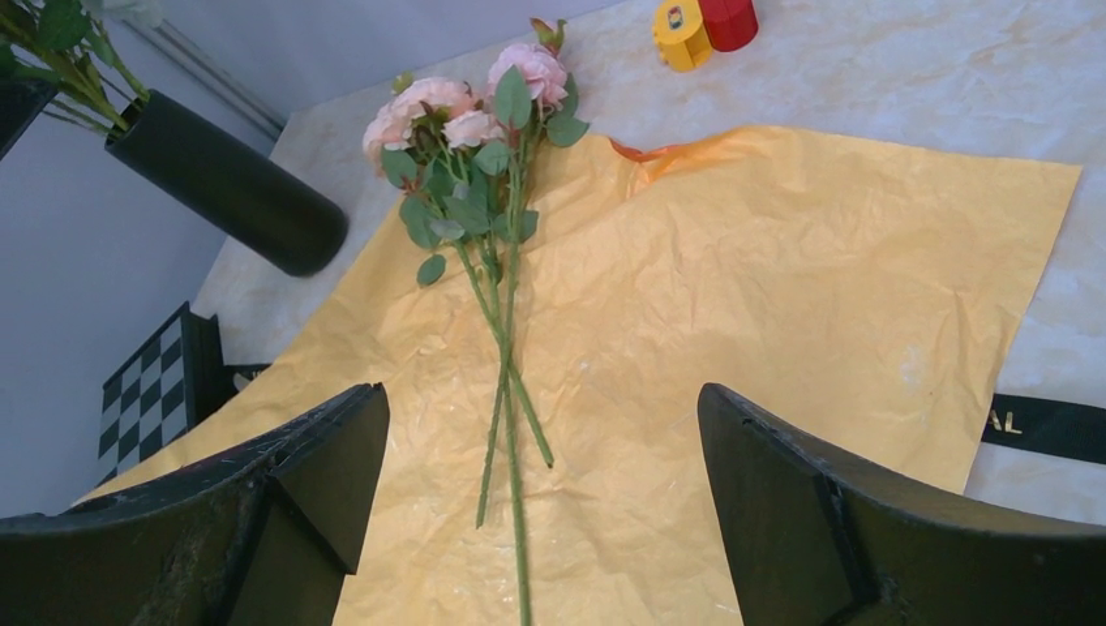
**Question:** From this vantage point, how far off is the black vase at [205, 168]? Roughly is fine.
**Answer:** 0.52 meters

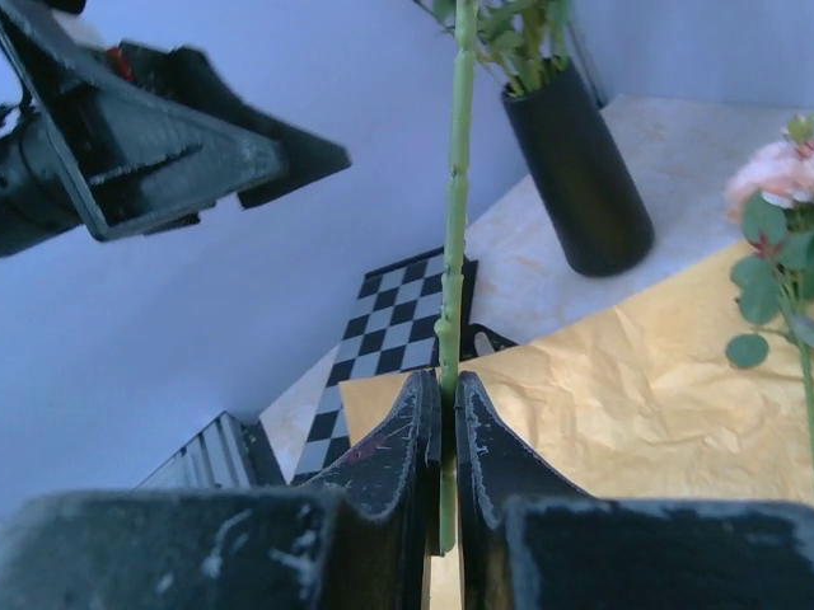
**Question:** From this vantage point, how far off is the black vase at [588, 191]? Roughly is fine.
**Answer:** 0.52 meters

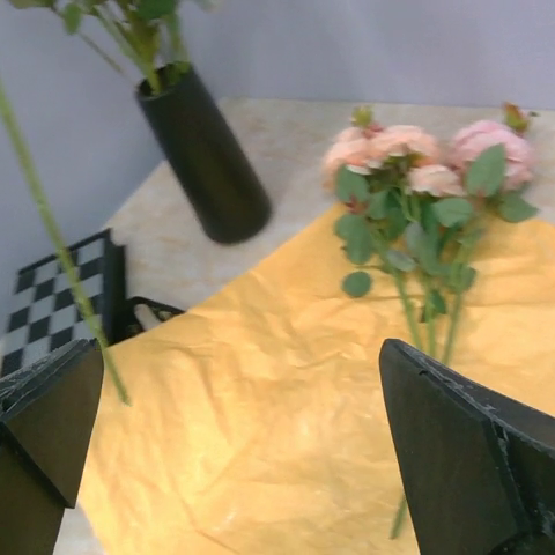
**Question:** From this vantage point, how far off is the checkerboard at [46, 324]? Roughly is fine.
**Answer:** 0.62 meters

